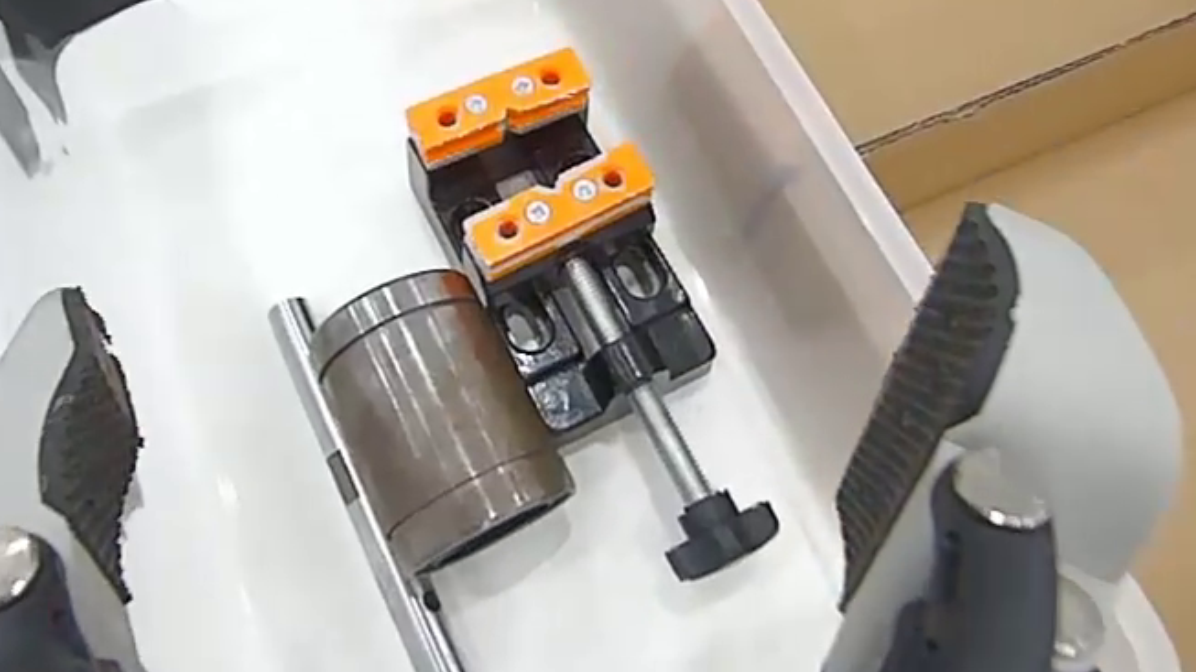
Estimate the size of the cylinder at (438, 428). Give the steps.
True size ≈ 7.2 cm
Opposite edges: (370, 292), (493, 538)
Size in the image = sqrt((493 - 370)^2 + (538 - 292)^2) = 275 px
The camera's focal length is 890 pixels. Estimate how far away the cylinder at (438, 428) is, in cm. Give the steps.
Distance = focal length * true size / size in the image = 890 * 7.2 / 275 = 23.3 cm
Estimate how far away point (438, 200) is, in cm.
27.3
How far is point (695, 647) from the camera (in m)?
0.253
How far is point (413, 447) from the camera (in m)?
0.227
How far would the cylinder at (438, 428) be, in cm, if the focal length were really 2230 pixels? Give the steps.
Distance = focal length * true size / size in the image = 2230 * 7.2 / 275 = 58.4 cm
